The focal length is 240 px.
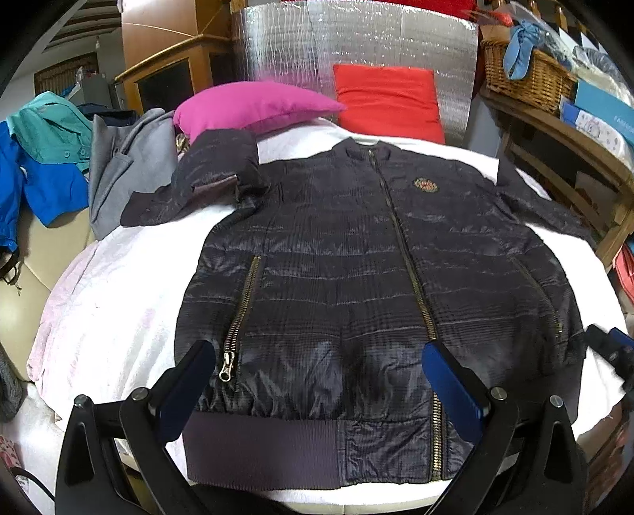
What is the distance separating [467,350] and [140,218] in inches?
20.48

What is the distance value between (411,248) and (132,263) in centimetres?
39.5

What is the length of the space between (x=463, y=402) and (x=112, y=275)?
17.13 inches

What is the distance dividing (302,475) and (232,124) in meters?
0.555

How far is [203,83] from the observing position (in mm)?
575

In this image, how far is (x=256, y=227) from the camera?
11.38 inches

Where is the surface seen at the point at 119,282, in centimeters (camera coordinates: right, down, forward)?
(-29.6, 1.7, 27.2)

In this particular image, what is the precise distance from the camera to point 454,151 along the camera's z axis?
56.4 cm

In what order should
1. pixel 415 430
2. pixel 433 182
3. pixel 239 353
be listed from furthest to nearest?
1. pixel 433 182
2. pixel 239 353
3. pixel 415 430

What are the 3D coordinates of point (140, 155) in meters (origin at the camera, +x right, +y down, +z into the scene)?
(-0.424, -0.276, 0.414)

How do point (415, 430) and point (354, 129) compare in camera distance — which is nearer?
point (415, 430)

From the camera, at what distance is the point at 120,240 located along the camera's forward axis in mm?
338

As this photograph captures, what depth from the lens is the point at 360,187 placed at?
0.356 metres

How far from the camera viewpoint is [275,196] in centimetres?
35.4

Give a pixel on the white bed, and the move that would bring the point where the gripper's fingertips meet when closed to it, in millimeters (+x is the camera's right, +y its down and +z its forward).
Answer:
(118, 309), offset (-268, 17, 111)

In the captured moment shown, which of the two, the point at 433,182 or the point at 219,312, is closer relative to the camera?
the point at 219,312

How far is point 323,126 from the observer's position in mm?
544

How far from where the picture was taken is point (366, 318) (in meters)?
0.197
